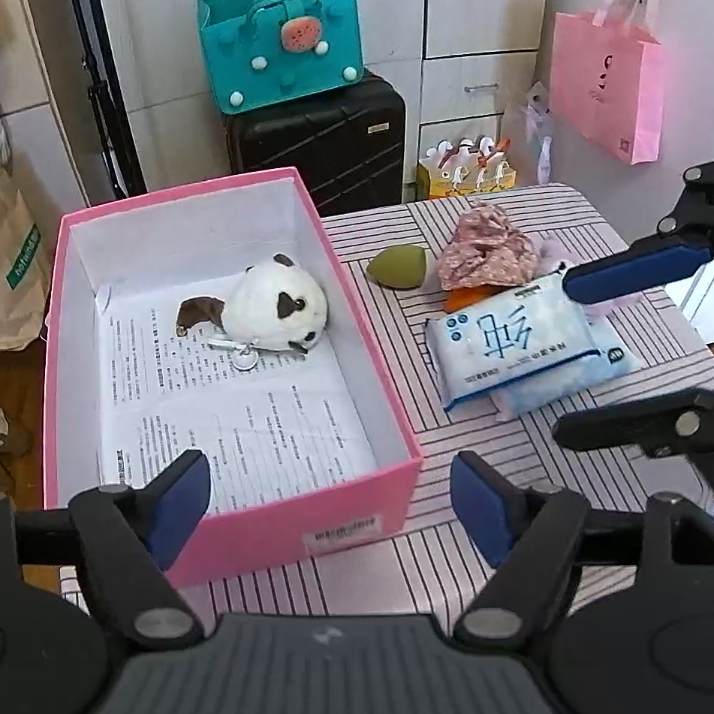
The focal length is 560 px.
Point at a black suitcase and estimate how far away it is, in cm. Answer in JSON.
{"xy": [344, 137], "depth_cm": 105.0}
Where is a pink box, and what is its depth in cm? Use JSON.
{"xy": [215, 228], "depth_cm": 47.6}
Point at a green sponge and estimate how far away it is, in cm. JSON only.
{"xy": [398, 266], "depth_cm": 49.4}
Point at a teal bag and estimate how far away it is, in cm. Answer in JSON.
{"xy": [285, 42], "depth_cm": 89.6}
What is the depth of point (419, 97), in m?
1.28
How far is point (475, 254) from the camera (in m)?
0.44
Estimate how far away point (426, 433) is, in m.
0.41
